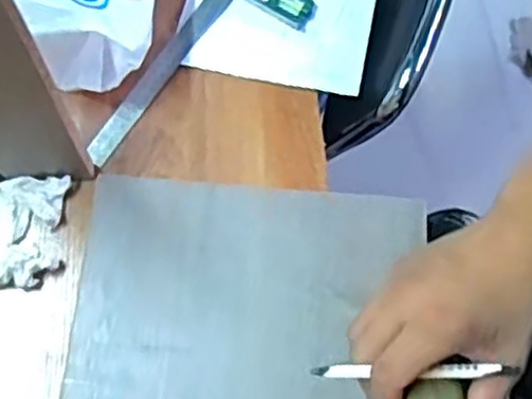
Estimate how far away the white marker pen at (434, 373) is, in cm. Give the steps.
Edge pixels: (311, 370), (517, 370)
Physical size parallel to the image plane: about 11.9 cm
Size in pixels = 517 - 311 = 206 px
Focal length: about 770 px
Depth = focal length * physical size / size in pixels = 770 * 11.9 / 206 = 44.5 cm
